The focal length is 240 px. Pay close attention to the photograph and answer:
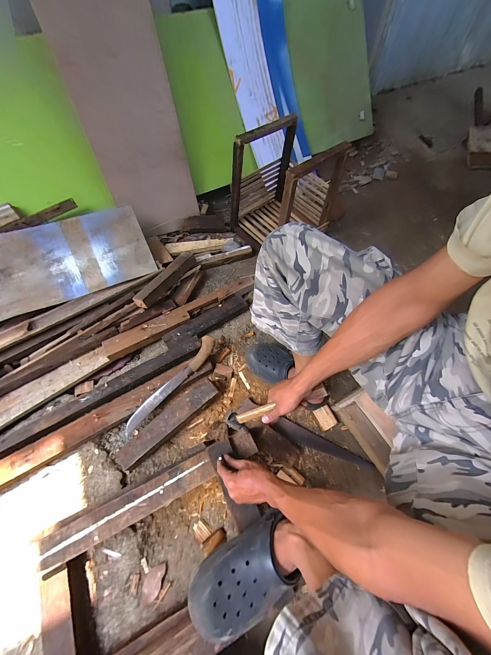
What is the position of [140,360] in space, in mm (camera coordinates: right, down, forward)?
(-361, 113, 834)

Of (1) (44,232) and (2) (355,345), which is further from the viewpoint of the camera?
(1) (44,232)

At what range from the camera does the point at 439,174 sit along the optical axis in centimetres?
139.1

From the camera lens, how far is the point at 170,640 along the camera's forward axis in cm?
46.6

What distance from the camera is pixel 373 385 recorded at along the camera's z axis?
1.617 ft

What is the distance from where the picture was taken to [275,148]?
1.294 m

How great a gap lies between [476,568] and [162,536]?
27.05 inches

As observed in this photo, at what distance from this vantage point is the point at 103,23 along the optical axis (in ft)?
2.278

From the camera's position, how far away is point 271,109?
46.62 inches

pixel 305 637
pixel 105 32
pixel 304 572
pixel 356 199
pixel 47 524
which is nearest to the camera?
pixel 305 637

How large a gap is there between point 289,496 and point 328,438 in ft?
1.239

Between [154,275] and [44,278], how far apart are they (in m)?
0.352

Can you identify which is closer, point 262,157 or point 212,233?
point 212,233

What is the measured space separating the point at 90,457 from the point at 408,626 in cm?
75.7

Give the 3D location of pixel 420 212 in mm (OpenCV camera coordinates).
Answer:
(875, -575, 1221)

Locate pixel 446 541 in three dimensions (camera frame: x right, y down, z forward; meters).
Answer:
(0.176, 0.187, 0.213)

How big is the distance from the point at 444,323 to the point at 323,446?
18.54 inches

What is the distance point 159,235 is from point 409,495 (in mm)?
1144

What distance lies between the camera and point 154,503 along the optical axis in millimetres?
555

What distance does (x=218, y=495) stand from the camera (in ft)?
2.164

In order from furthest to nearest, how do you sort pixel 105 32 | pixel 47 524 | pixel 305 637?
pixel 105 32
pixel 47 524
pixel 305 637

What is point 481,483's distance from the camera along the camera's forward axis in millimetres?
300

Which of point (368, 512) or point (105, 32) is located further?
point (105, 32)
